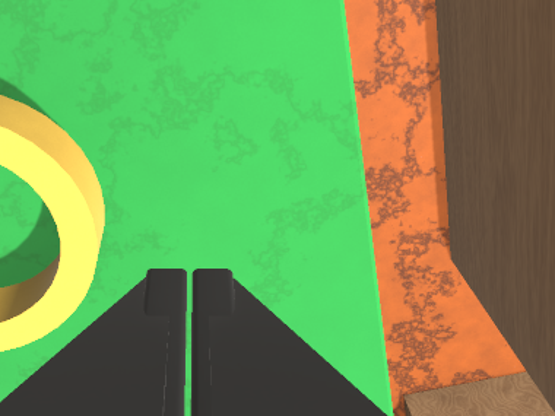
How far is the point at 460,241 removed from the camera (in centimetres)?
134.0

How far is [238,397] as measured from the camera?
7.6 centimetres

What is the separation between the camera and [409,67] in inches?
47.20

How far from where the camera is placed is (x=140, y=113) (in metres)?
0.230

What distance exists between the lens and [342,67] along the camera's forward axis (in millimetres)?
232

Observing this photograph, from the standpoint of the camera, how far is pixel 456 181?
4.179 feet

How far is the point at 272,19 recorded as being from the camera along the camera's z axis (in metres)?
0.219
